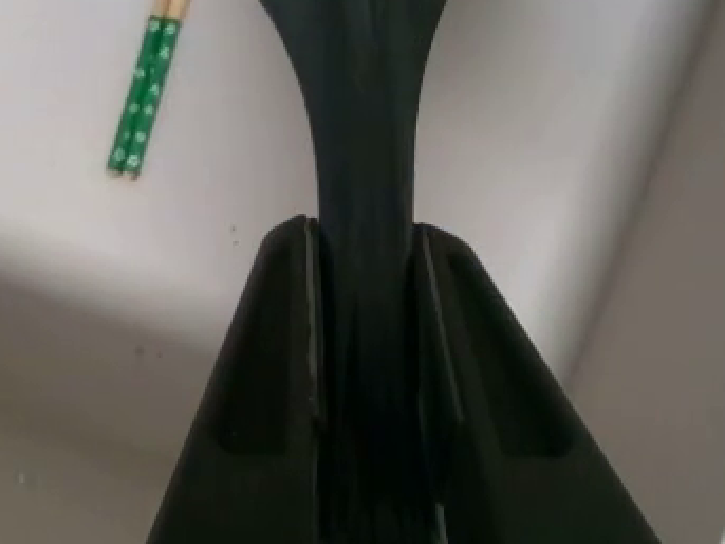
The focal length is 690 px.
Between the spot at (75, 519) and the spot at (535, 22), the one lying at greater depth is the spot at (535, 22).
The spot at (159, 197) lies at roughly 12.6 in from the camera.
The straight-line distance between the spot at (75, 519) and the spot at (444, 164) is 8.9 in.
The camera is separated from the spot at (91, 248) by 12.6 in.
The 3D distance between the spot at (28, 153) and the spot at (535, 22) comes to 9.8 in.
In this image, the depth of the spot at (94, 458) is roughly 12.4 in.
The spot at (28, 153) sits 12.4 in from the camera.
